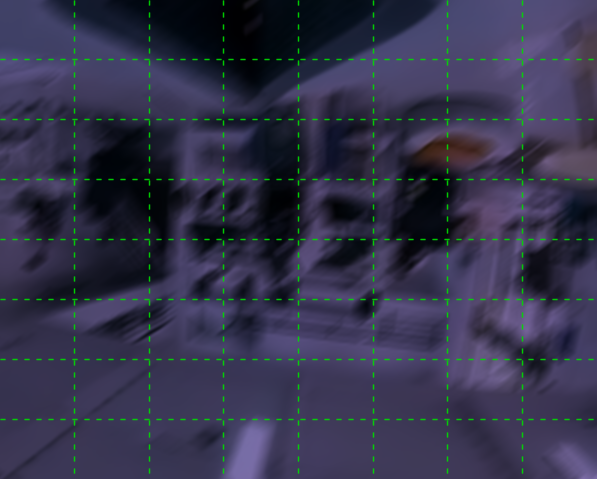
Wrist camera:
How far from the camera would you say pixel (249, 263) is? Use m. It's 3.22 meters away.
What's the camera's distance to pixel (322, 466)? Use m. Roughly 2.38 meters.
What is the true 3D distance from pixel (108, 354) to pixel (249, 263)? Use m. That's roughly 2.23 meters.
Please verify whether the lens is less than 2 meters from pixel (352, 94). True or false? False.
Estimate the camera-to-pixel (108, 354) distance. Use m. About 3.65 meters from the camera.
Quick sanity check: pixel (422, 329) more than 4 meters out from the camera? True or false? True.
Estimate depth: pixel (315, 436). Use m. Around 2.79 meters.
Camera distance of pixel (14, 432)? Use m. About 1.73 meters from the camera.
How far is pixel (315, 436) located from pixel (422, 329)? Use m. ~2.77 meters
